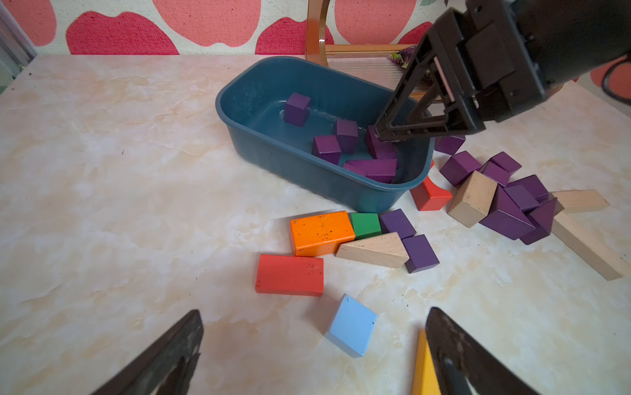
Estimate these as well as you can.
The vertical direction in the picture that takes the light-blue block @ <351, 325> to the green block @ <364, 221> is up.
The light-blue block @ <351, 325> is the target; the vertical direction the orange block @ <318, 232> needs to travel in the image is down.
